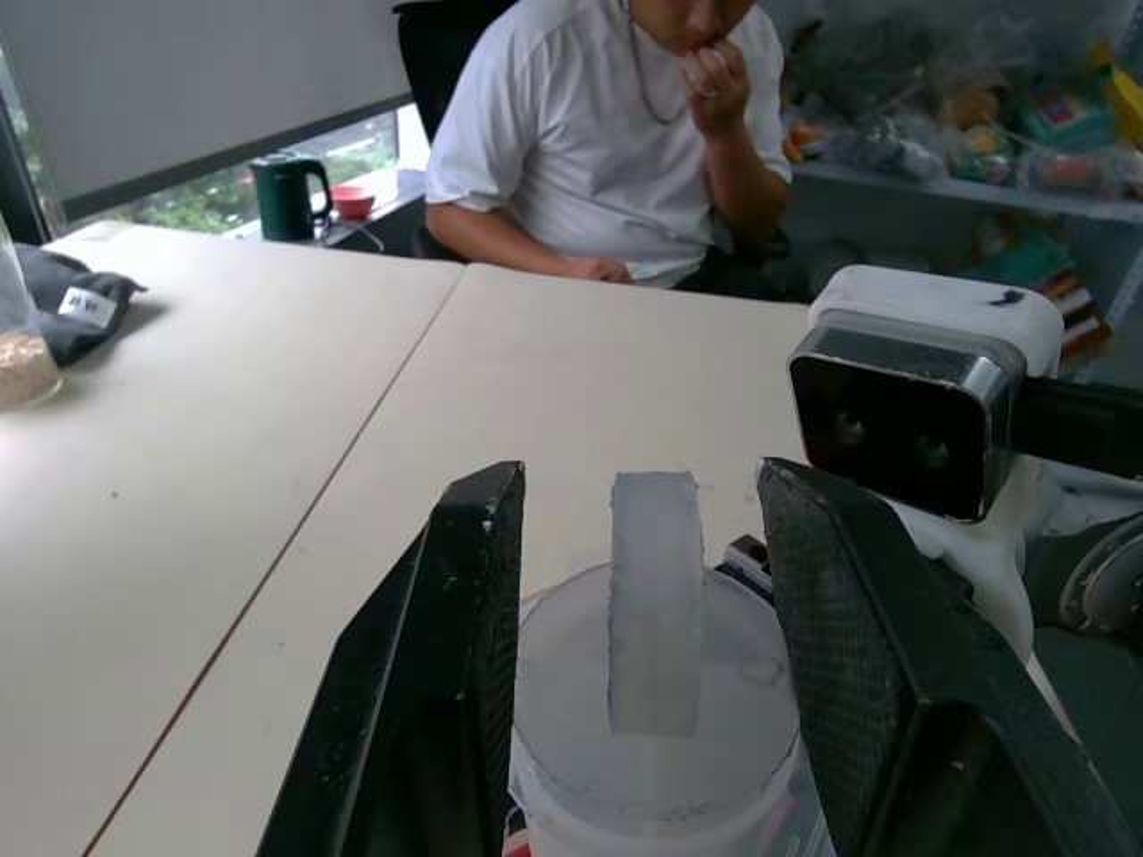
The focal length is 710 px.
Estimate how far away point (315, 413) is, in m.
0.465
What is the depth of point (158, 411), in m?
0.452
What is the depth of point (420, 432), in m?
0.457
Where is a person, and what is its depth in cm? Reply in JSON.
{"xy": [609, 134], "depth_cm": 95.4}
